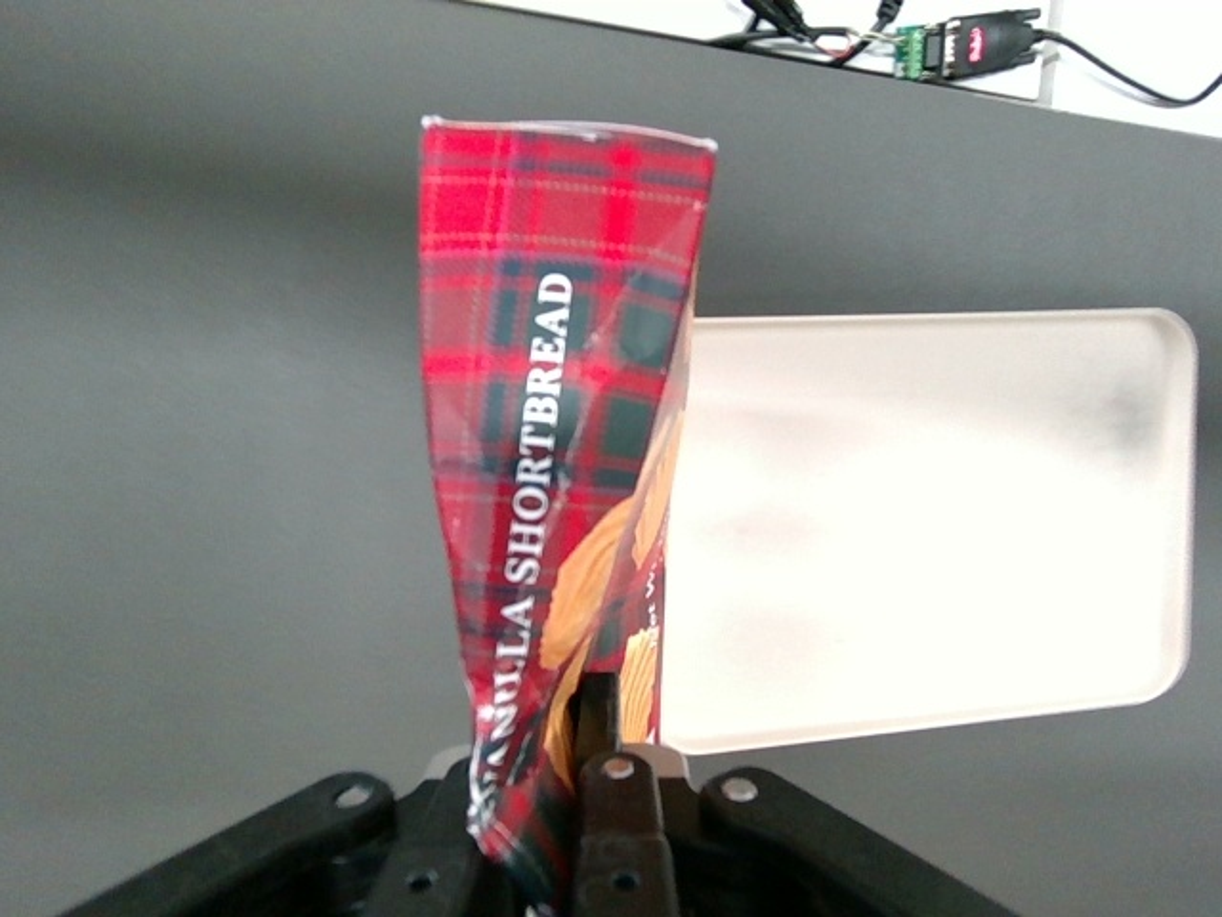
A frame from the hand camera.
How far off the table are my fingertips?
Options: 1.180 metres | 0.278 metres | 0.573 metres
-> 0.278 metres
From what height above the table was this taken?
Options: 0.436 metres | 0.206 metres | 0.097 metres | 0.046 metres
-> 0.436 metres
